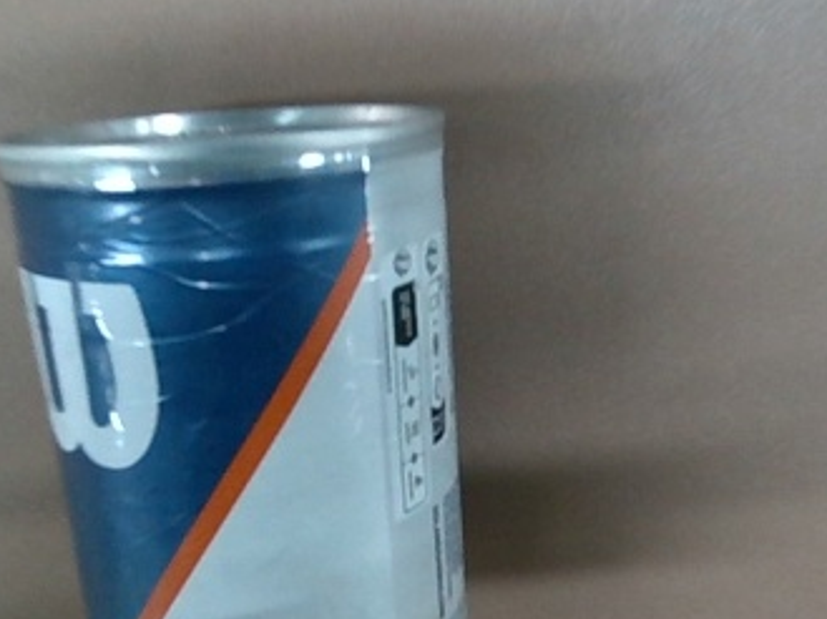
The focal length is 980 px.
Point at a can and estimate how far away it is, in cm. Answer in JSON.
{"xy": [287, 569], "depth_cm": 16.0}
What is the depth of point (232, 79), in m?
0.204
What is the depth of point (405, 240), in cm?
16.0
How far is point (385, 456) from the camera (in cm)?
16.5
